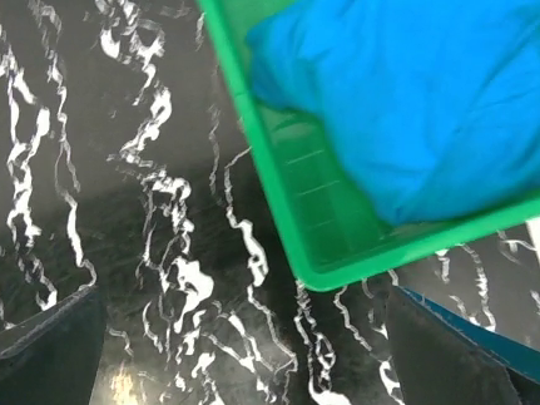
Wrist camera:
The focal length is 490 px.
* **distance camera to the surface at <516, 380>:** 8.0 cm
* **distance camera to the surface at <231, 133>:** 40.7 cm
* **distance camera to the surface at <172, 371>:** 37.9 cm
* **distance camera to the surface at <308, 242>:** 38.6 cm
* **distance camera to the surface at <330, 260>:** 38.2 cm
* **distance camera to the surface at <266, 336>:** 37.8 cm
